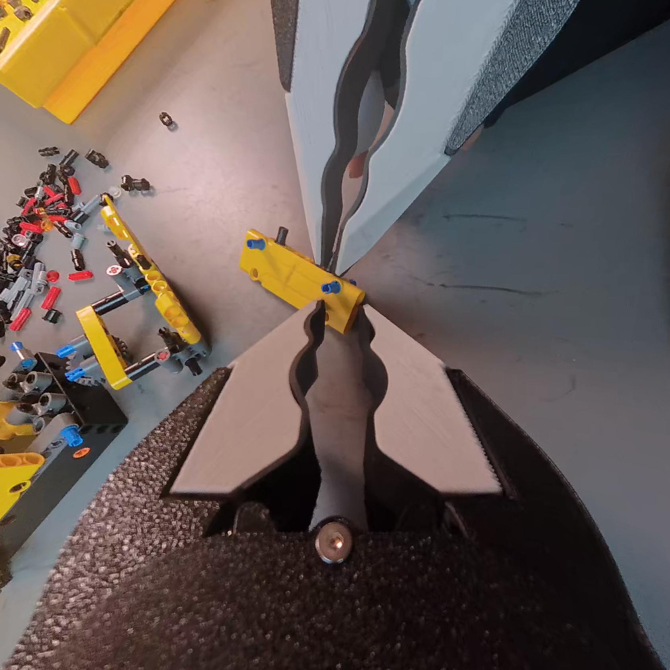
How far back from the lens is the surface at (344, 63)?
(A) 180 millimeters
(B) 103 millimeters
(C) 313 millimeters
(D) 547 millimeters
(B)
what's the real distance the flat yellow building-toy panel @ (288, 274) to the surface at (64, 169)
(A) 217 millimeters
(B) 102 millimeters
(A)
Compute the depth of the surface at (637, 272) in camera coordinates.
(A) 74 millimeters
(B) 129 millimeters
(B)
How far away from the viewer does the grey table @ (519, 350) sit?
(A) 67 millimeters
(B) 134 millimeters
(B)
Not the pixel distance, the real one: how far is the grey table @ (519, 350) from the surface at (519, 504)?
(A) 89 millimeters
(B) 32 millimeters
(C) 19 millimeters
(D) 53 millimeters
(A)
For my depth test, please say which of the yellow parts bin @ (45, 20) and the flat yellow building-toy panel @ (288, 274) is the farther object.
(A) the yellow parts bin
(B) the flat yellow building-toy panel
(A)
dist the yellow parts bin @ (45, 20) to the surface at (213, 39)?
(A) 103 millimeters
(B) 53 millimeters
(A)
